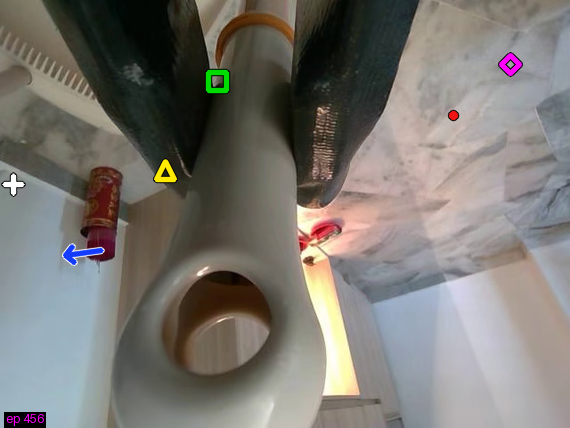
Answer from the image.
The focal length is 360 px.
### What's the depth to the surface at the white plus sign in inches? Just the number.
39.4

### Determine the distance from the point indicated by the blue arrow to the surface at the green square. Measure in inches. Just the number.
45.6

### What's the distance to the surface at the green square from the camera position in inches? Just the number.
3.5

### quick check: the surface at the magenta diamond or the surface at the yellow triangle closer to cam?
surface at the yellow triangle

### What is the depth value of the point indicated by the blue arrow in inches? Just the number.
41.9

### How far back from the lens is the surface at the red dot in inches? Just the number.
46.9

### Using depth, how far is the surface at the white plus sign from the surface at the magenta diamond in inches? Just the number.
56.9

